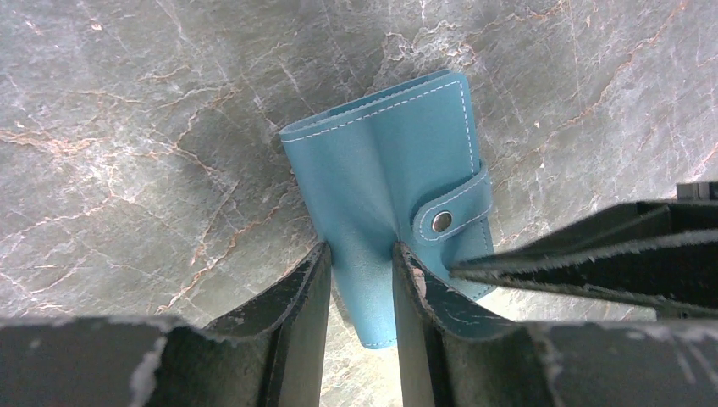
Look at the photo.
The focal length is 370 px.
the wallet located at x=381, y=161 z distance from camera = 5.2 inches
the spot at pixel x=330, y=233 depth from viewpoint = 5.5 inches
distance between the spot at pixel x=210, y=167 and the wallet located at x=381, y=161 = 2.4 inches
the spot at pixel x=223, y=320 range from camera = 3.0 inches
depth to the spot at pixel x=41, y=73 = 4.1 inches
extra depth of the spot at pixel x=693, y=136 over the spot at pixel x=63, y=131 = 5.9 inches
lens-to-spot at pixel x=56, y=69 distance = 4.2 inches
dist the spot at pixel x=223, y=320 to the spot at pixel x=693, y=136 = 13.0 inches
